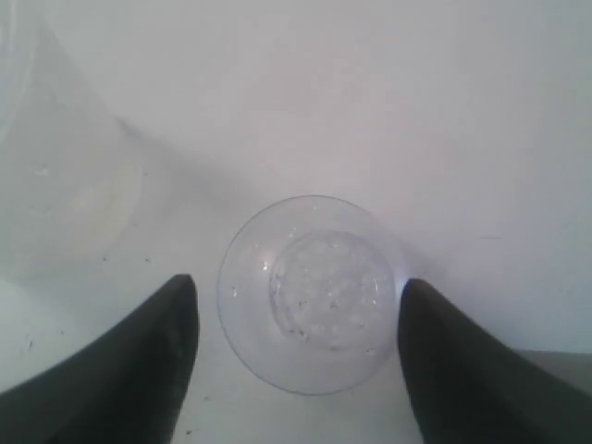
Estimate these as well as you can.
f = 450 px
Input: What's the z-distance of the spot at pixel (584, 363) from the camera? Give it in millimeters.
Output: Around 216 millimeters.
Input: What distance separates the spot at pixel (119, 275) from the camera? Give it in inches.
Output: Around 8.4 inches.
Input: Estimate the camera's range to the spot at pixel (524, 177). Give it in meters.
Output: Around 0.244 meters.
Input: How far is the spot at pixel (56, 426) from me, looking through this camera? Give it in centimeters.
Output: Around 5.7 centimeters.
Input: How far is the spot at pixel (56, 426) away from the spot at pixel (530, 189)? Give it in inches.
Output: Around 9.6 inches.
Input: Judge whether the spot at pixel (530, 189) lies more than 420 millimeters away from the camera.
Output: No.
